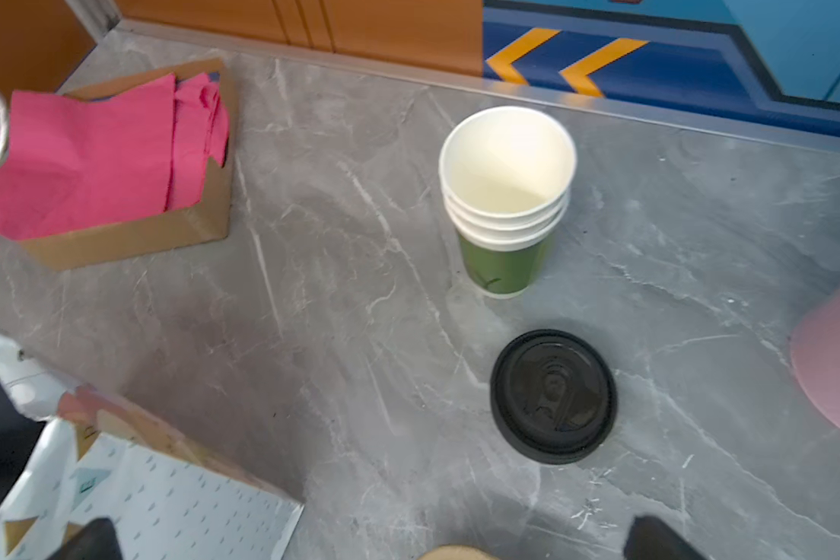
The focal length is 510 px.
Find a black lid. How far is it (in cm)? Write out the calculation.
Location: (554, 392)
Edges: (491, 396), (615, 396)
Span in pixels = 615 - 491 = 124 px
Real span ≈ 8.6 cm
Depth = focal length · real span / span in pixels = 510 · 8.6 / 124 = 35.4 cm
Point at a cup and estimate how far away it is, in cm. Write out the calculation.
Location: (508, 155)
Edges: (479, 288), (520, 107)
Span in pixels = √((520 - 479)² + (288 - 107)²) = 186 px
Real span ≈ 13.7 cm
Depth = focal length · real span / span in pixels = 510 · 13.7 / 186 = 37.6 cm
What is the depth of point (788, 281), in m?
0.41
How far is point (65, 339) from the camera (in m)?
0.52
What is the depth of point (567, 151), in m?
0.34
